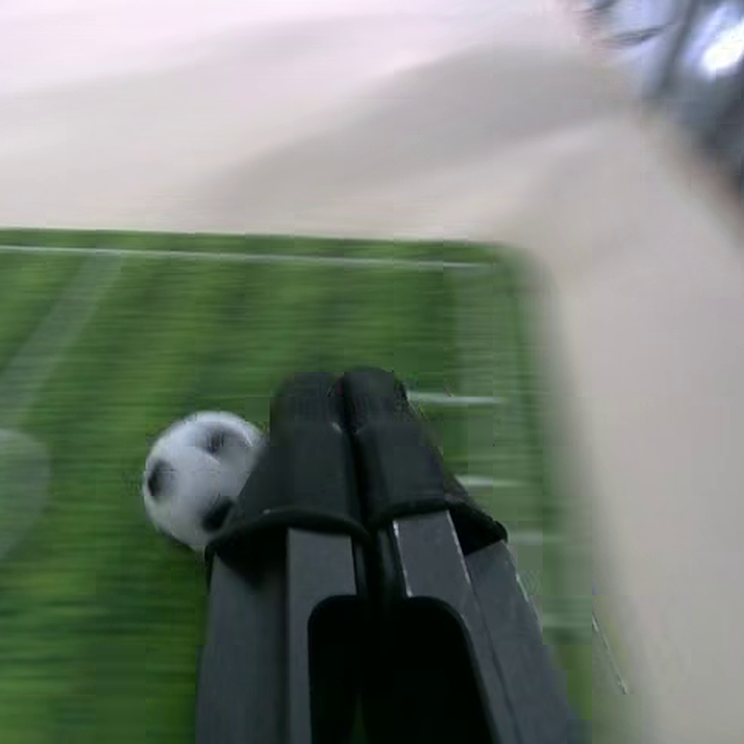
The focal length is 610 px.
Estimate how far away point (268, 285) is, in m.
0.170
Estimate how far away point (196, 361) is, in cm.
15.0
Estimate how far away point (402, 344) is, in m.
0.148
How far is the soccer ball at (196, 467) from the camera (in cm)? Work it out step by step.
Real span: about 2.2 cm
Opposite edges: (164, 532), (224, 413)
Apparent span = sqrt((224 - 164)^2 + (532 - 413)^2) = 133 px
Distance from the camera = focal length * real span / apparent span = 610 * 2.2 / 133 = 10.1 cm
